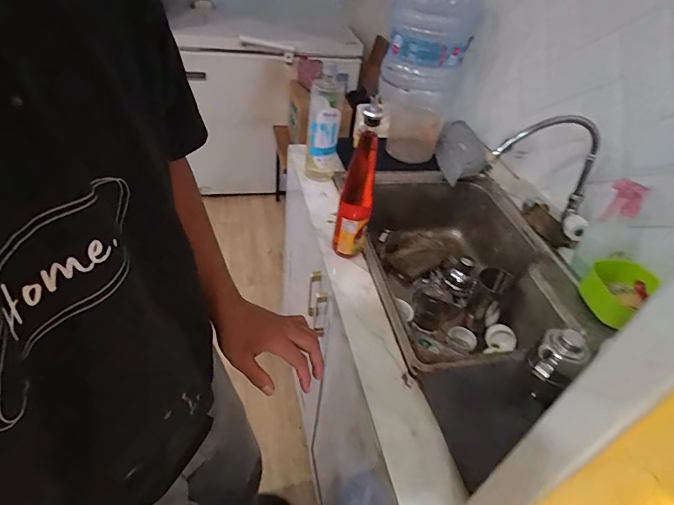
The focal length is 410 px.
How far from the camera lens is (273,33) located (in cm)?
210.3

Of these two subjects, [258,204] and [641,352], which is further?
[258,204]

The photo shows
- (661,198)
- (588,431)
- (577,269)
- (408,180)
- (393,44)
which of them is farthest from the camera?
(393,44)

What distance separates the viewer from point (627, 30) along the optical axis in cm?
83.0

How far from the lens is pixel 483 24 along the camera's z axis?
1216 millimetres

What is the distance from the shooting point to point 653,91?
88.7 centimetres

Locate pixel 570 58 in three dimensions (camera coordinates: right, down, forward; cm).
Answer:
(57.3, -47.8, 101.4)

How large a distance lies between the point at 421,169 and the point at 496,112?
0.422 meters

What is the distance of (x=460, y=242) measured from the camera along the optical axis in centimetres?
115.0

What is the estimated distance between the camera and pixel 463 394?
2.067 feet

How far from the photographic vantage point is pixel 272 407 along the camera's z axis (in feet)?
4.483

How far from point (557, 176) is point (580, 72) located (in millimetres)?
270

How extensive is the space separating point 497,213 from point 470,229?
0.326 ft

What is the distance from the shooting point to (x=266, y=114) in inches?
83.90

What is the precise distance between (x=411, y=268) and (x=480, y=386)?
45.8 centimetres

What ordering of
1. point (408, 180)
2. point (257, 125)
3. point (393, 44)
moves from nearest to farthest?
point (408, 180), point (393, 44), point (257, 125)

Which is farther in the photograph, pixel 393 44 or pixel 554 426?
pixel 393 44

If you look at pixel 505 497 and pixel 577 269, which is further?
pixel 577 269

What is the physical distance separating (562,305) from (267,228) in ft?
5.662

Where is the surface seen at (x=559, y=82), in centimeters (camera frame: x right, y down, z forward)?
(58.2, -44.6, 108.2)

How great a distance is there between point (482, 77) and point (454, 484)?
1.198 metres

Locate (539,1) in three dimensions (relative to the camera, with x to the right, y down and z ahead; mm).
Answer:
(493, -613, 1006)

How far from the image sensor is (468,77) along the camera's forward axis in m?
1.347
